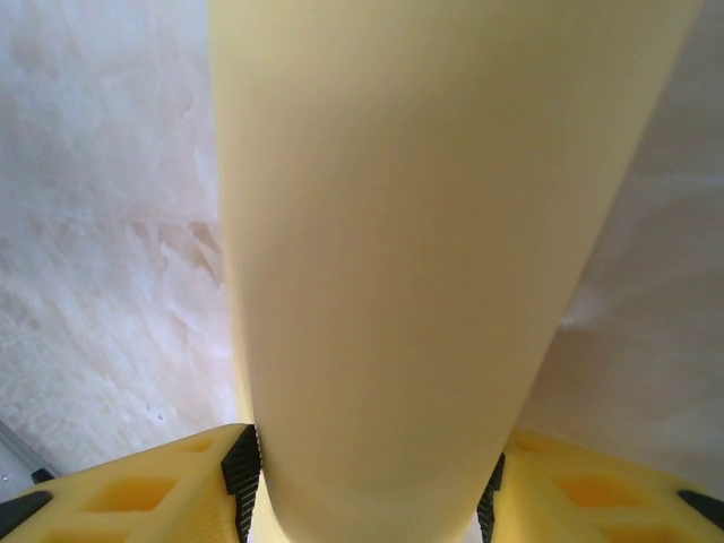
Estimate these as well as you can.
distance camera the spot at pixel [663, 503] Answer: The camera is 6.0 centimeters from the spot at pixel [663, 503].
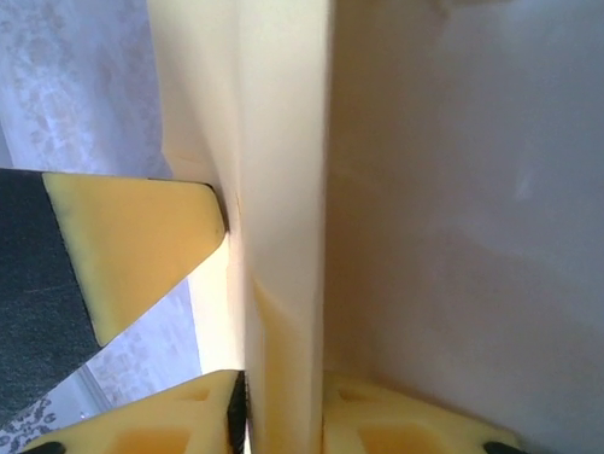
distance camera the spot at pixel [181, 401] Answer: The camera is 7.6 centimeters from the spot at pixel [181, 401].
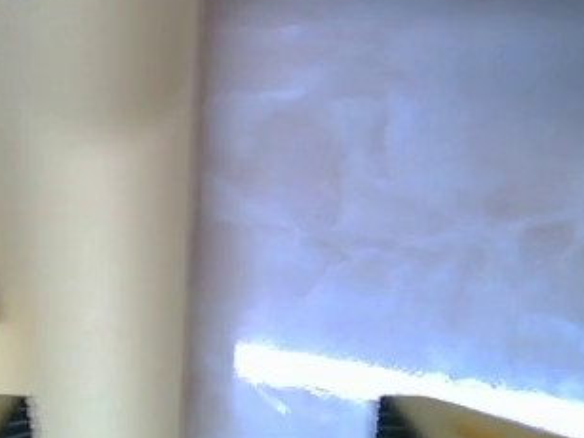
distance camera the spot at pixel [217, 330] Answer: The camera is 17.2 centimeters from the spot at pixel [217, 330].
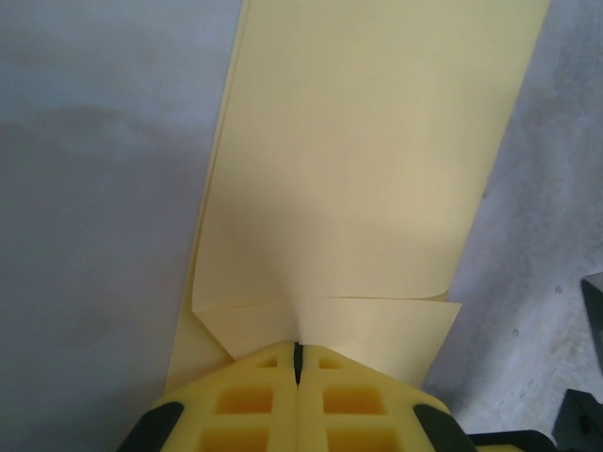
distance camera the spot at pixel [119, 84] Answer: The camera is 5.5 centimeters from the spot at pixel [119, 84].
